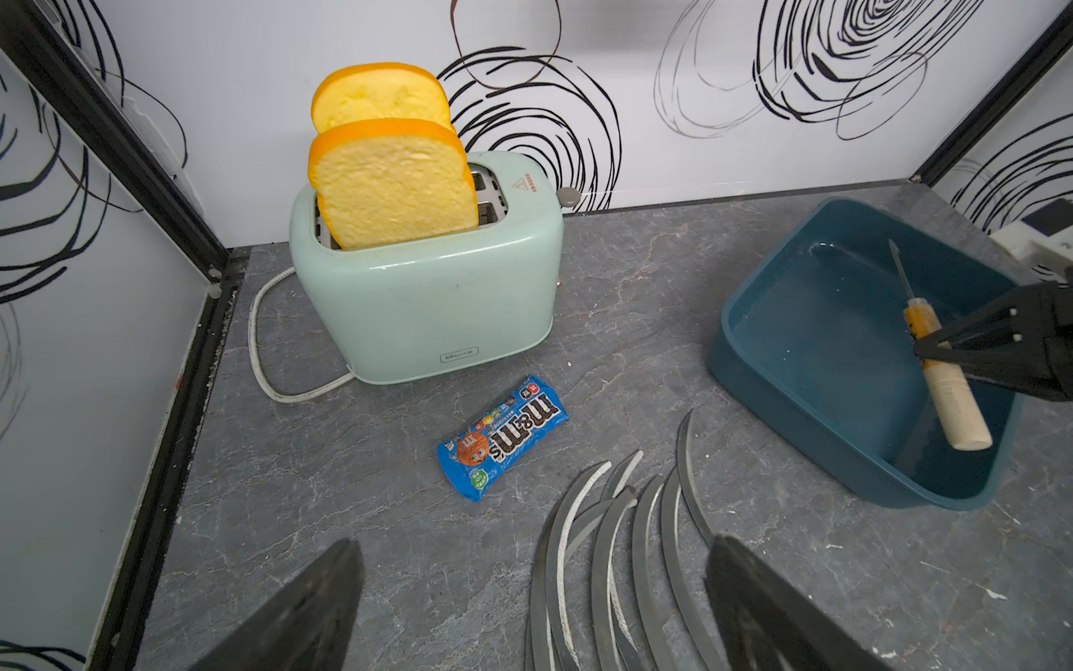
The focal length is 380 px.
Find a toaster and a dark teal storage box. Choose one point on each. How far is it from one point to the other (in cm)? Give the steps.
Toaster: pixel (430, 306), depth ≈ 31.3 cm
Dark teal storage box: pixel (810, 353), depth ≈ 44.5 cm
Gap in the image plane ≈ 41.7 cm
Depth gap = 44.5 − 31.3 = 13.2 cm
Distance = √(gap in the image plane² + depth gap²) = √(41.7² + 13.2²) = 43.7 cm
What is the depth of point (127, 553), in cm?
34.7
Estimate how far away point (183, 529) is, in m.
0.319
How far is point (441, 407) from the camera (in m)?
0.390
